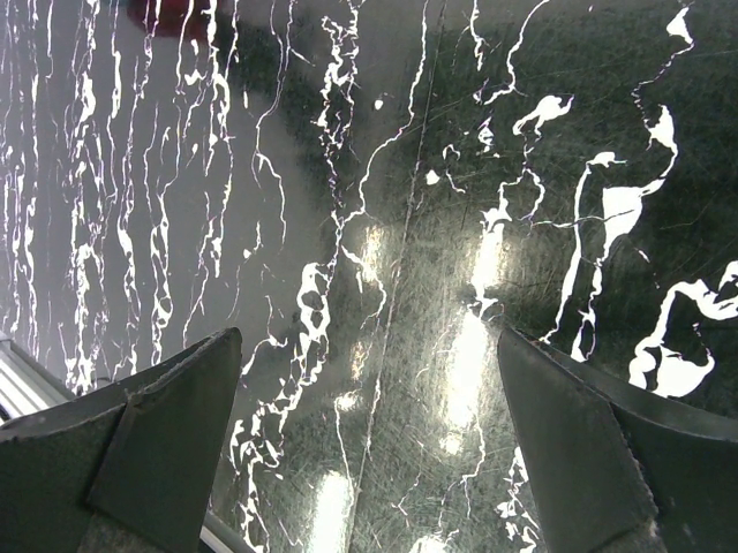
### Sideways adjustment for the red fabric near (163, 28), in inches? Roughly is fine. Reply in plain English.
The horizontal offset in the image from the tool tip to the red fabric near (163, 28) is 6 in to the left.

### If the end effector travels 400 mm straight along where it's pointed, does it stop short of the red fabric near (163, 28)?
Nope

